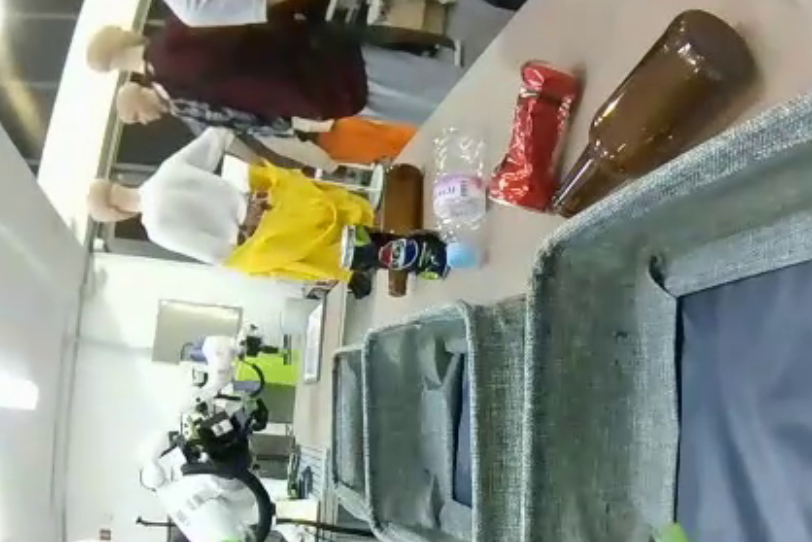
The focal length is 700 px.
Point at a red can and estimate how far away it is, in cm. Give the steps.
Location: (537, 131)
Opposite edges: (510, 129), (563, 143)
Span in the image = √((563 − 510)² + (143 − 129)²) = 55 px
Real span ≈ 4.6 cm
Depth = focal length × real span / span in the image = 700 × 4.6 / 55 = 58.5 cm
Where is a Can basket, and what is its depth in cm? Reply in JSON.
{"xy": [587, 389], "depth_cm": 42.5}
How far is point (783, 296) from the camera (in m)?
0.317
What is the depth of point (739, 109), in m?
0.362
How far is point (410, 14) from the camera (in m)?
3.150
